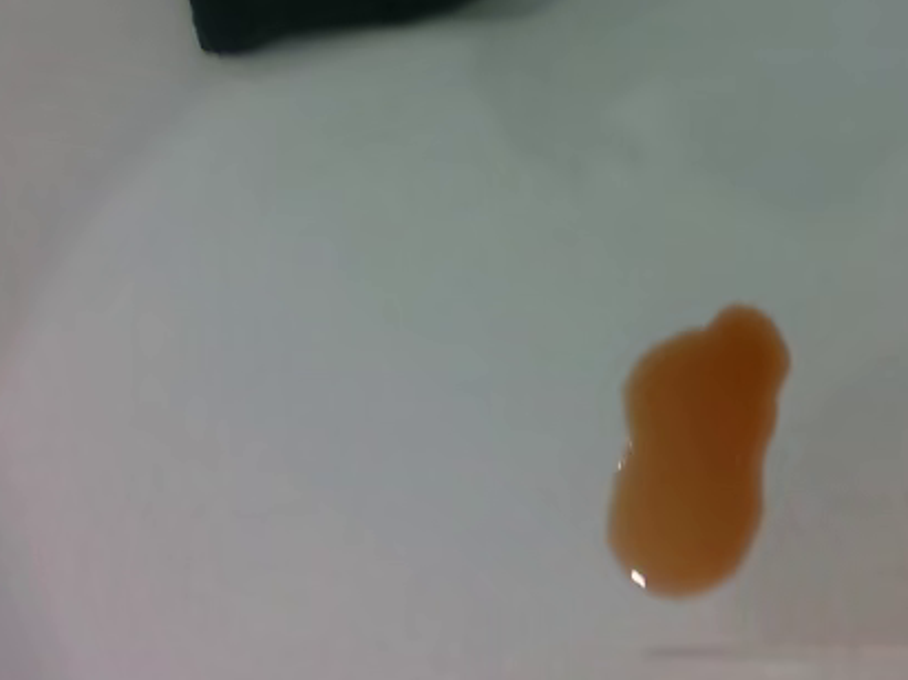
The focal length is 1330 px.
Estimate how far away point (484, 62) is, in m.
0.37
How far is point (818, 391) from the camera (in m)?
0.32
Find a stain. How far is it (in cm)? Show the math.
Location: (699, 396)
Edges: (664, 595), (719, 313)
Size in pixels = √((719 - 664)² + (595 - 313)²) = 287 px
Actual size ≈ 6.8 cm
Depth = focal length · actual size / size in pixels = 1330 · 6.8 / 287 = 31.5 cm
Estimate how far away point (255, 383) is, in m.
0.34
